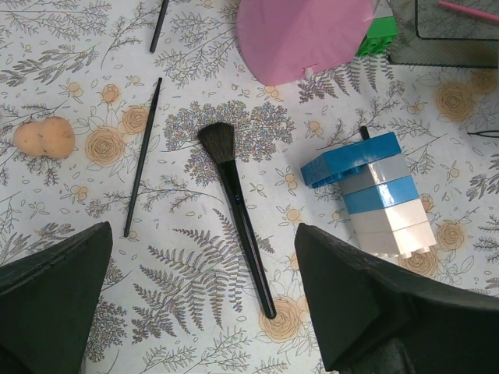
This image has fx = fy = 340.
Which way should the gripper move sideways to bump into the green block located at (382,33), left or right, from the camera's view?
right

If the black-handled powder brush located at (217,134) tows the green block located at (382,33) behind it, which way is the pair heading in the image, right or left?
left

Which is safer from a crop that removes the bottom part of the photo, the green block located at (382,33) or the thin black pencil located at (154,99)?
the green block

